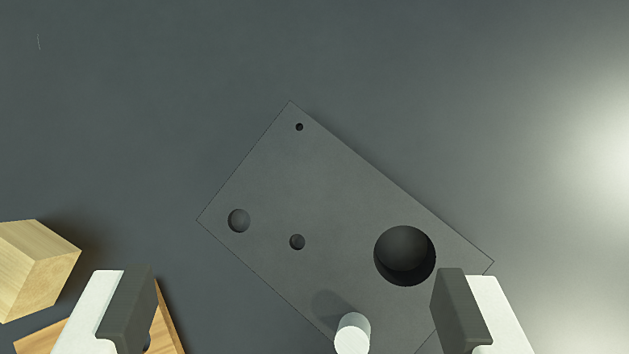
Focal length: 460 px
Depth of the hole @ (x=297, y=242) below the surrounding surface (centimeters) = 0.8
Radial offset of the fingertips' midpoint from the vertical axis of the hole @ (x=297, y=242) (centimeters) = 2.1
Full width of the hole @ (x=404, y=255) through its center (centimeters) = 3.1
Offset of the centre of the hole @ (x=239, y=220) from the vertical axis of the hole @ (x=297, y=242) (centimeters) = 3.4
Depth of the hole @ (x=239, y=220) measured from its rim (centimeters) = 0.6
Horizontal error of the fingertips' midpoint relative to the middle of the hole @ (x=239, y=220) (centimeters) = 5.3
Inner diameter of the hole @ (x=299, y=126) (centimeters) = 0.4
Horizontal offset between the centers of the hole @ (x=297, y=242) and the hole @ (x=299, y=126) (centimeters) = 6.1
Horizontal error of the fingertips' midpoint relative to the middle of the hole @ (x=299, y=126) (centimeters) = 6.0
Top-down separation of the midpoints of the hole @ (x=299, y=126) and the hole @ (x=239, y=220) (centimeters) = 6.0
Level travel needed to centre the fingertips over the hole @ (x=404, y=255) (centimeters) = 3.5
